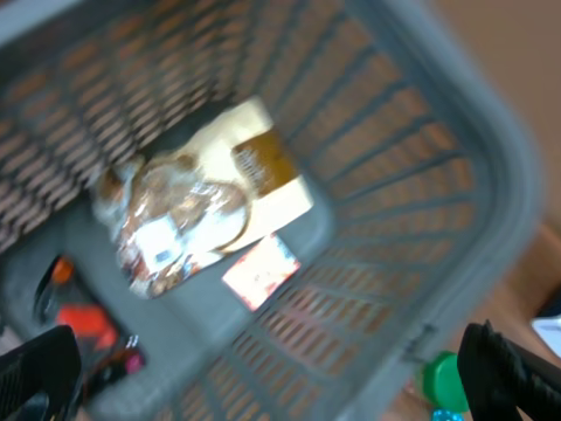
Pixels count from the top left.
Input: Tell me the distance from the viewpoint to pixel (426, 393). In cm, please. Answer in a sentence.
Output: I'd estimate 45.3cm.
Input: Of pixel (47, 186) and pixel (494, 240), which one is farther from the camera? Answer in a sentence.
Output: That would be pixel (47, 186).
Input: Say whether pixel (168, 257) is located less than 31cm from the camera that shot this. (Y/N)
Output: N.
